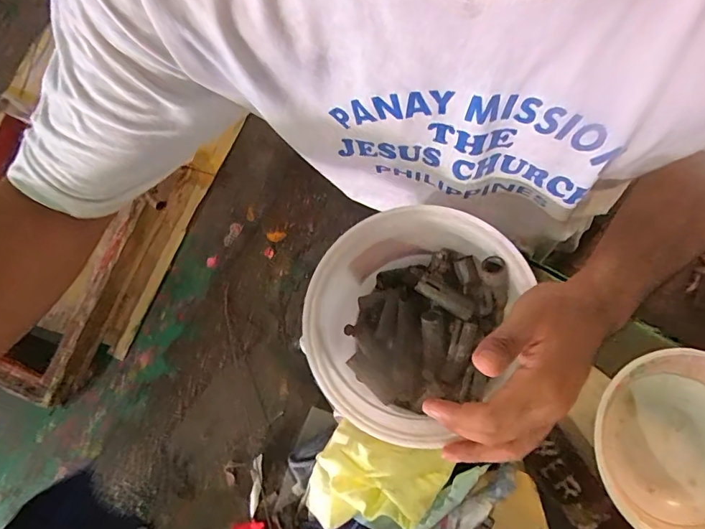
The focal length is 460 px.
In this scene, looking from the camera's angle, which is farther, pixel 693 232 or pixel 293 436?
pixel 293 436

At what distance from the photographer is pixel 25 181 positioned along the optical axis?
1.171 feet

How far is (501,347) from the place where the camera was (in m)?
0.30

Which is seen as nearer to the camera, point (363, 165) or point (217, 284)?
point (363, 165)

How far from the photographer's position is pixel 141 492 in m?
0.53

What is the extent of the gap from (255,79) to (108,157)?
0.422ft

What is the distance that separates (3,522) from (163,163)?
488 millimetres

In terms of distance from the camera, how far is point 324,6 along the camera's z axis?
244 mm

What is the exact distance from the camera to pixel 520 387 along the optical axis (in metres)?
0.30

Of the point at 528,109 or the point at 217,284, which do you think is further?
the point at 217,284

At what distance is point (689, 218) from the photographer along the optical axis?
13.98 inches

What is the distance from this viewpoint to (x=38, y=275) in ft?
1.18

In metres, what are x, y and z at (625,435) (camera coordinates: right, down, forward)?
(0.311, 0.195, 0.513)

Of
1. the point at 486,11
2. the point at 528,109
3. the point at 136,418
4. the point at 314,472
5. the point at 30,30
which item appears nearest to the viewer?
the point at 486,11

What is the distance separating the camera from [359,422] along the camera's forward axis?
0.39 metres

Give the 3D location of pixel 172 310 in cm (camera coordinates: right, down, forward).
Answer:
(-23.1, 5.9, 58.7)

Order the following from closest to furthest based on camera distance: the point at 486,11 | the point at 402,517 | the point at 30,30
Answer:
the point at 486,11, the point at 402,517, the point at 30,30

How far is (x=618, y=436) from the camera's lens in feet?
1.68

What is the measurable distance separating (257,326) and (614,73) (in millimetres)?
464

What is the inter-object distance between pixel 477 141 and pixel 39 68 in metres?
0.68

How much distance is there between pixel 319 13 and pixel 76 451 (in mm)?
556

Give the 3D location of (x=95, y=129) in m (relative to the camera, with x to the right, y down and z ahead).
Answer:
(-0.177, -0.093, 0.317)

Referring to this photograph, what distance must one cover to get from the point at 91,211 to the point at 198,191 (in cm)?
25.0
